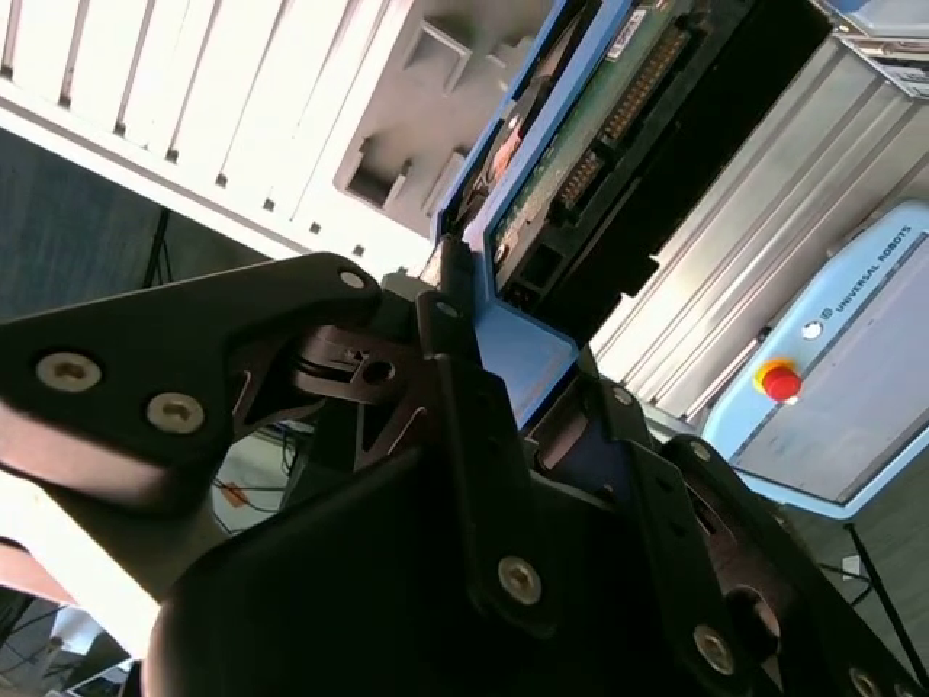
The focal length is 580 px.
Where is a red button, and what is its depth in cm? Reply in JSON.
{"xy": [781, 384], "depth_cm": 48.4}
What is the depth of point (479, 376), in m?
0.095
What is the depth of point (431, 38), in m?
0.383
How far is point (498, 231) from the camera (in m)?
0.154
